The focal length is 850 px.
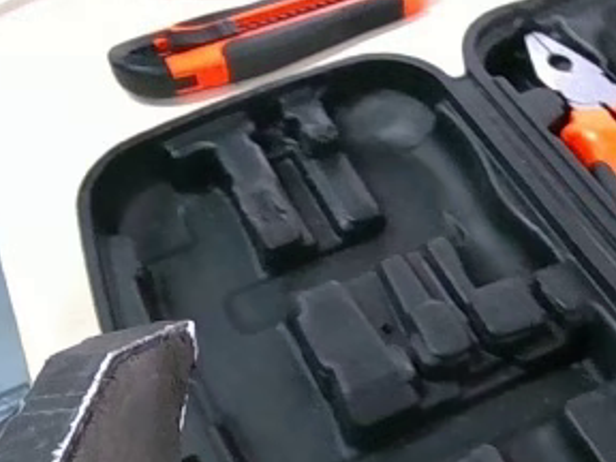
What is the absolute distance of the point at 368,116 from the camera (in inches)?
12.67

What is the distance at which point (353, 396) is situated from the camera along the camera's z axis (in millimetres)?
236

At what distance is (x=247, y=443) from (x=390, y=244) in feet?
0.28

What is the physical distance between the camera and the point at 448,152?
303 millimetres

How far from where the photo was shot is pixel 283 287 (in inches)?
11.08

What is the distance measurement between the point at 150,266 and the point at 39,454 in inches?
9.09

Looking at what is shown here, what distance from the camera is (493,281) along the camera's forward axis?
10.46 inches

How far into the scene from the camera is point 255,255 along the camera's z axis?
0.29 meters

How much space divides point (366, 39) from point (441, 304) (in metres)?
0.17

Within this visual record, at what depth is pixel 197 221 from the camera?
0.30 metres

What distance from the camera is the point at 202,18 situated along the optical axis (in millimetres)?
379

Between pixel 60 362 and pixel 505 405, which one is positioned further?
pixel 505 405

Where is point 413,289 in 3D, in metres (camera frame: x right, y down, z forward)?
(0.033, 0.018, 0.259)

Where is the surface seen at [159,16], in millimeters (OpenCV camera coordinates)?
(-67, -98, 412)

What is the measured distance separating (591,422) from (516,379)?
27 millimetres

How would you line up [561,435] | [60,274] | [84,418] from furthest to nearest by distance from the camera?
[60,274]
[561,435]
[84,418]

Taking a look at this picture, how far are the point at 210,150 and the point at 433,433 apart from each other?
0.436ft

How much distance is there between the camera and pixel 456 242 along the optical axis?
28.1 centimetres

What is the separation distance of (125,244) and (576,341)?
0.482 feet

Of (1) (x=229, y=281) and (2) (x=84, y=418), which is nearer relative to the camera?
(2) (x=84, y=418)

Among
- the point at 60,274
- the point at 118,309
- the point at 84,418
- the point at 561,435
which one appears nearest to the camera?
the point at 84,418

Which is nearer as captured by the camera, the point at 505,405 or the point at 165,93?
the point at 505,405

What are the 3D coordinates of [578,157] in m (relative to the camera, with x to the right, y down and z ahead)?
(0.092, -0.025, 0.283)
